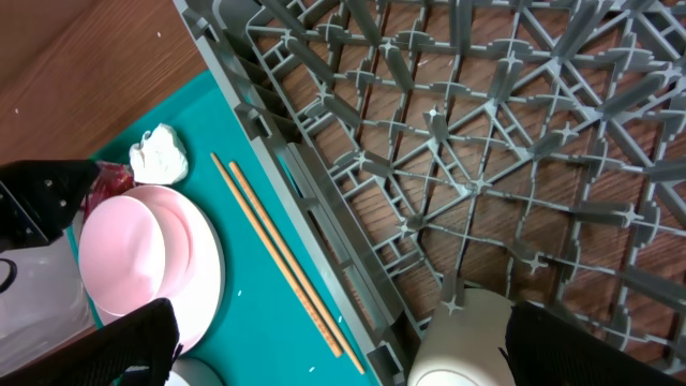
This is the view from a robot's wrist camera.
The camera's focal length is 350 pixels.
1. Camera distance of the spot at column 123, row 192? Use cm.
38.1 cm.
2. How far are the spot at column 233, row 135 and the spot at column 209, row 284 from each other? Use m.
0.157 m.
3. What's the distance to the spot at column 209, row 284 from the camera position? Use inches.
14.1 in.
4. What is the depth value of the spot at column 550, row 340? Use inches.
3.0 in.
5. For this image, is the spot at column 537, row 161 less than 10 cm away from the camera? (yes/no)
No.
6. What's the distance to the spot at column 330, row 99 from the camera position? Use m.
0.260 m.
